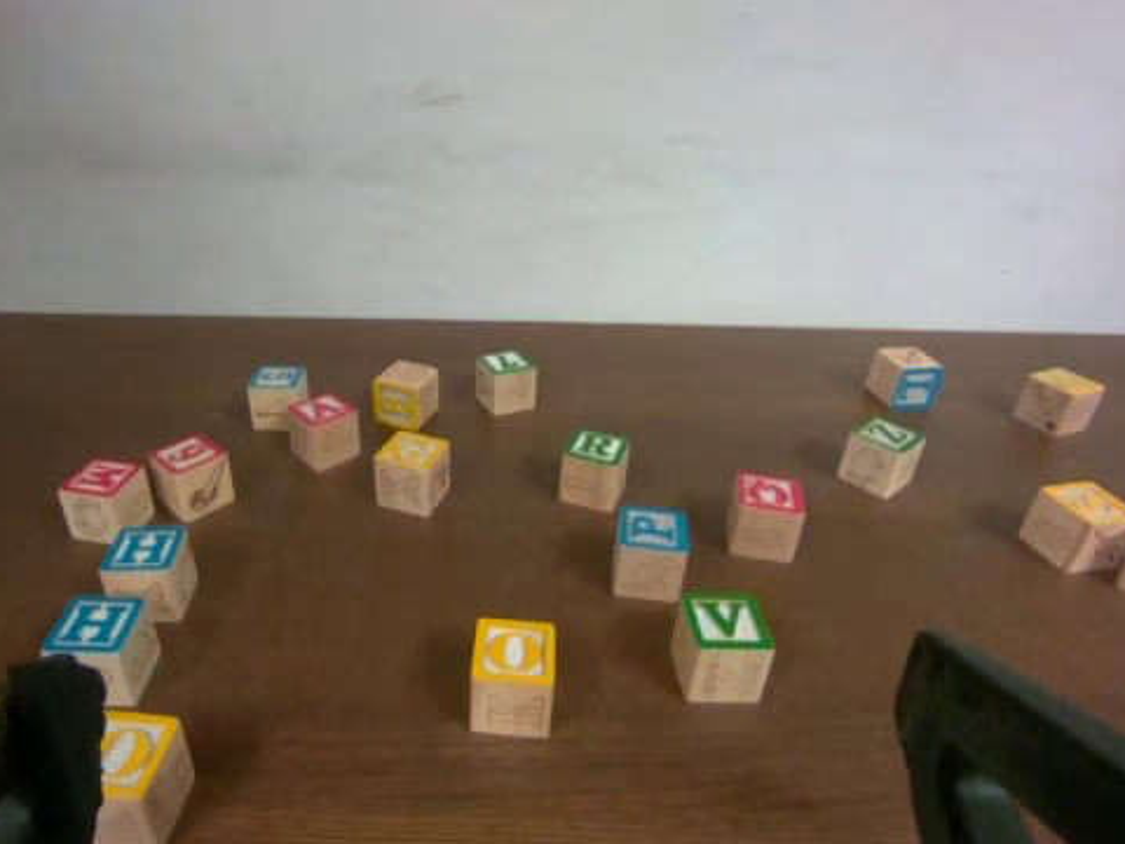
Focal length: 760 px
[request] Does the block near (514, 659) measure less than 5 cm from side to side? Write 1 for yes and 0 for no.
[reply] 1
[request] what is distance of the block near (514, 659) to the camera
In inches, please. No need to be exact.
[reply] 11 in
